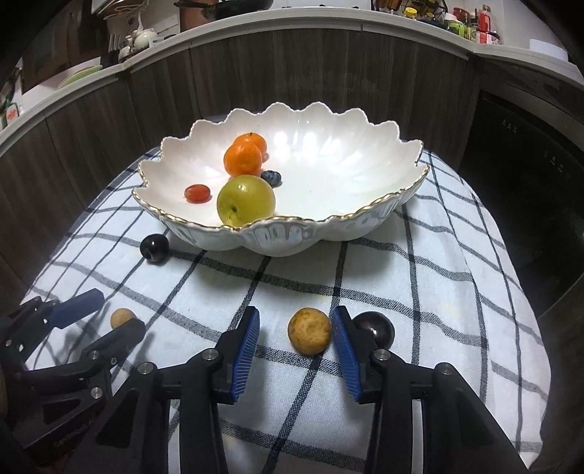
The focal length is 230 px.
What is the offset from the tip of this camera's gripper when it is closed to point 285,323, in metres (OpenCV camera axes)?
(-0.008, 0.010, 0.012)

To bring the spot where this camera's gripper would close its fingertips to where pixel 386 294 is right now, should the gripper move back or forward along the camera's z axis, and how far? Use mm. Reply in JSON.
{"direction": "forward", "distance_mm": 20}

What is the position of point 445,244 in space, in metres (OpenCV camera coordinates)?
(0.136, -0.007, 0.172)

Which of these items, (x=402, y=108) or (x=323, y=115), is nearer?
(x=323, y=115)

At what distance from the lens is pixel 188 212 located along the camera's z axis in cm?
20.1

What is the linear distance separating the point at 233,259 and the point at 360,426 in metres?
0.152

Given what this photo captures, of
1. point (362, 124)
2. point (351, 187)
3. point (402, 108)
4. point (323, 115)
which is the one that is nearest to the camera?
point (351, 187)

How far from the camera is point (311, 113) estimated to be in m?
0.285

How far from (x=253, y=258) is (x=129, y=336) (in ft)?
0.371

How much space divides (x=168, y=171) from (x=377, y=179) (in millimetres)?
225

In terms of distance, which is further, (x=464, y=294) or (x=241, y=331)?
(x=464, y=294)

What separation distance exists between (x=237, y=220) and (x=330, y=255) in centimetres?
7.7

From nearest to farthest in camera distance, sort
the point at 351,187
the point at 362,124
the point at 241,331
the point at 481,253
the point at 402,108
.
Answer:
the point at 241,331 → the point at 481,253 → the point at 351,187 → the point at 362,124 → the point at 402,108

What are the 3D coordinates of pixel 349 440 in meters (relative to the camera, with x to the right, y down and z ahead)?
(0.029, 0.102, 0.087)

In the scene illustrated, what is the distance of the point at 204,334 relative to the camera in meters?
0.135

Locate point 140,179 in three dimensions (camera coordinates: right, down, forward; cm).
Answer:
(-25.1, -11.7, 28.9)

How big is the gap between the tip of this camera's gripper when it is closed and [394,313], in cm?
6.6

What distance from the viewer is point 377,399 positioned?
0.063 metres

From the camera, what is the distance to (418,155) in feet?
0.562

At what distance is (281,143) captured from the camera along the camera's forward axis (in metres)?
0.298

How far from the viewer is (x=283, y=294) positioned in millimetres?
156

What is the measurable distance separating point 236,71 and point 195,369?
836 mm

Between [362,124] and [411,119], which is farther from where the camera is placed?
[411,119]

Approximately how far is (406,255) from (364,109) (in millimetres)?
649

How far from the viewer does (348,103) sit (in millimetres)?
599

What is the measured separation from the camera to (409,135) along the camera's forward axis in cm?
62.6

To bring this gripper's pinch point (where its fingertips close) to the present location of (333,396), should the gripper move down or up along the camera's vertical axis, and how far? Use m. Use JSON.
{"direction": "down", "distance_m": 0.045}
